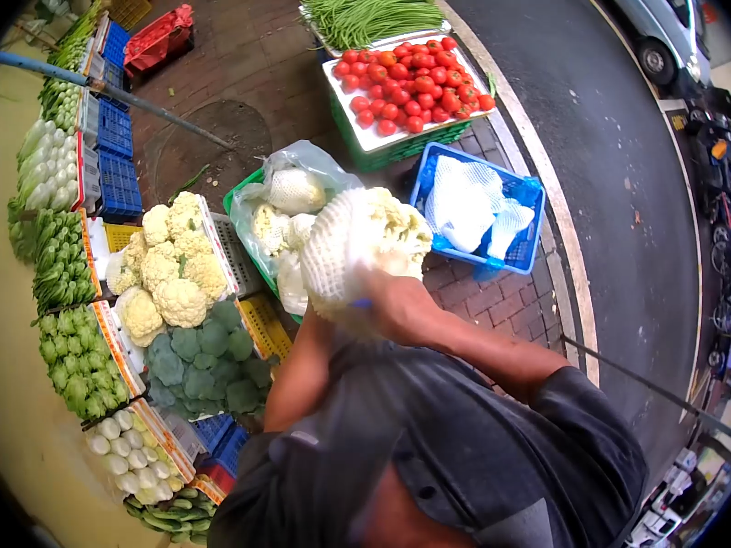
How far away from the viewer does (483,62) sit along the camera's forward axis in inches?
54.40

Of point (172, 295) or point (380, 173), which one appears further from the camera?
point (380, 173)

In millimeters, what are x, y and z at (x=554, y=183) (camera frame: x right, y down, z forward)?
(1240, -581, 1463)

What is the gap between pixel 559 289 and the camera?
142.2 cm

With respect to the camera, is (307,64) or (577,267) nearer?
(307,64)

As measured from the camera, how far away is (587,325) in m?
1.559

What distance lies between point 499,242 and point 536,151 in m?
0.958

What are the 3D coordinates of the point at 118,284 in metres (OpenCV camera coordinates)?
(-1.040, 0.055, 0.834)

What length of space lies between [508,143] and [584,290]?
3.812 ft

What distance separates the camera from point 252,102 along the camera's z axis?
1.253 m

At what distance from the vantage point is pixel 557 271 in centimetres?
140.7

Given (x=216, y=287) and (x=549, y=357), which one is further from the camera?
(x=216, y=287)

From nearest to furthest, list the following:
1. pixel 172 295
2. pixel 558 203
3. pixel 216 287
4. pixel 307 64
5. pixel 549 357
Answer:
pixel 549 357
pixel 172 295
pixel 216 287
pixel 307 64
pixel 558 203

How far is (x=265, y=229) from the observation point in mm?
1030

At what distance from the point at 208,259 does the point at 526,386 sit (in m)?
1.045

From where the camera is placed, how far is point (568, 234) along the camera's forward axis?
151.0 cm

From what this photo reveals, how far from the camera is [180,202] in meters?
0.875

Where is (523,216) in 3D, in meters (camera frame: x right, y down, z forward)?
(0.655, -0.235, 1.010)

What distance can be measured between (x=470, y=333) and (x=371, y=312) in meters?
0.134

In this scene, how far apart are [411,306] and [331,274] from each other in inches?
4.96

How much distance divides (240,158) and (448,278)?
1274 millimetres

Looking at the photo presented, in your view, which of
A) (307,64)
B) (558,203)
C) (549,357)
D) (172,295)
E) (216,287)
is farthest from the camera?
(558,203)

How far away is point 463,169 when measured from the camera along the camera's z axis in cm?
99.4
